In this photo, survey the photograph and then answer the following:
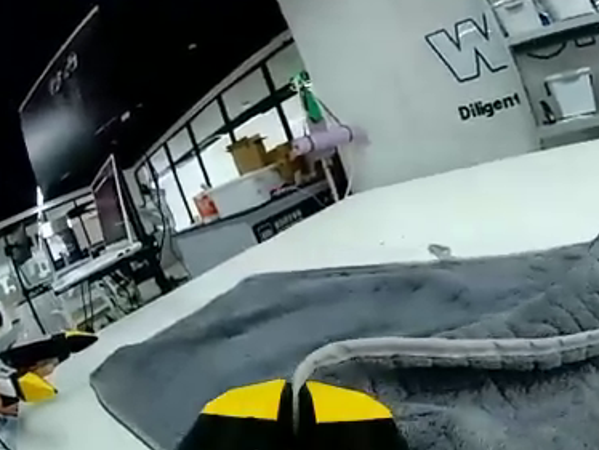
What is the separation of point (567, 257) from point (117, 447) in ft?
1.430

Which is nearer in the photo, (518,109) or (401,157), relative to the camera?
(518,109)

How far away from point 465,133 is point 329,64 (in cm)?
143.1

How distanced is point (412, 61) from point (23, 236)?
13.073 ft

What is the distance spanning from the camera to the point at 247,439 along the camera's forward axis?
7.0cm

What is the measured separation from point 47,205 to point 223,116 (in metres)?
3.404

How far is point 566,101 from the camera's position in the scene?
161.7 centimetres

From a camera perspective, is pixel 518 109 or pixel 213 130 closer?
pixel 518 109

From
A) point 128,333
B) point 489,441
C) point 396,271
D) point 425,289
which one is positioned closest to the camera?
point 489,441

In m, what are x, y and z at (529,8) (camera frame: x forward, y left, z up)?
(1.460, -1.501, 1.403)

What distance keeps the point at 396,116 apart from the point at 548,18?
1.646m

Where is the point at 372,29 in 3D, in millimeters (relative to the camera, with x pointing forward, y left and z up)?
(2672, -675, 1800)

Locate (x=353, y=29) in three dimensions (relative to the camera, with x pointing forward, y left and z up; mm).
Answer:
(2752, -508, 1838)

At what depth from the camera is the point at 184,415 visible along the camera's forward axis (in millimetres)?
232

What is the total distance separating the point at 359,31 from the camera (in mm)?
2732

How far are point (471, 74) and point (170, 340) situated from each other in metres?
2.927

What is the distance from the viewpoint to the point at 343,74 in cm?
294.3

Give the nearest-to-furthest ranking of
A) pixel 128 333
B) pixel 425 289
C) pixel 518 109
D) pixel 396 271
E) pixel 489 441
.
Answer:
1. pixel 489 441
2. pixel 425 289
3. pixel 396 271
4. pixel 128 333
5. pixel 518 109

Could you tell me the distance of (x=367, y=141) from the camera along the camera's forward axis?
3043 millimetres

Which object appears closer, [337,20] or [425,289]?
[425,289]

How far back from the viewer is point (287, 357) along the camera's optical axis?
27.9 cm

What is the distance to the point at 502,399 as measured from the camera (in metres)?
0.143

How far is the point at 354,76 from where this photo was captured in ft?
9.501
